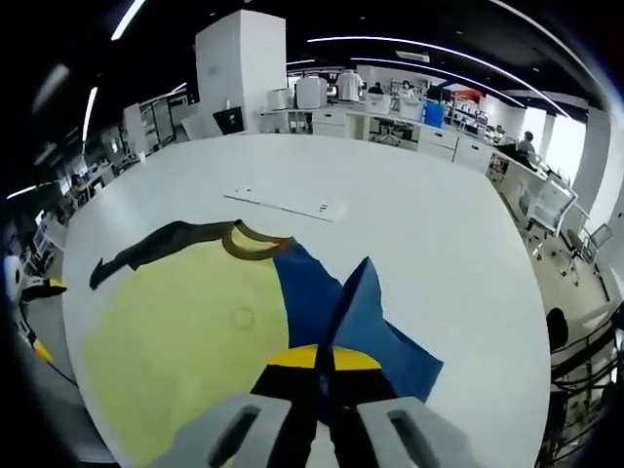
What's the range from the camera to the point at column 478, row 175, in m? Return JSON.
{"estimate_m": 0.587}
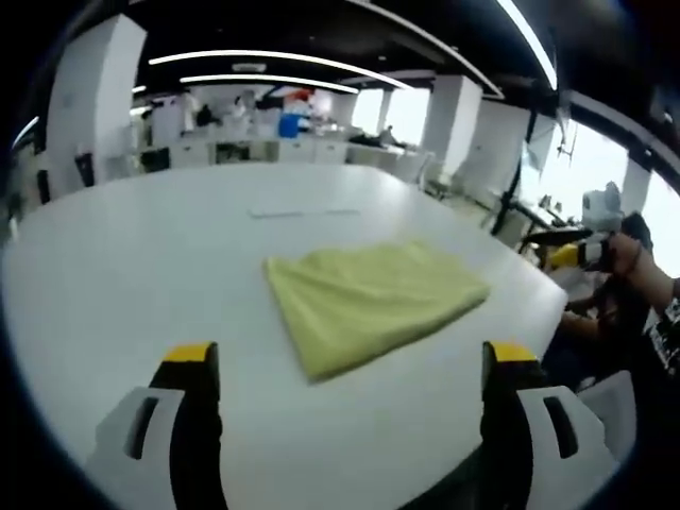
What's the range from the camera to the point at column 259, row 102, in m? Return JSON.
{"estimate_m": 5.029}
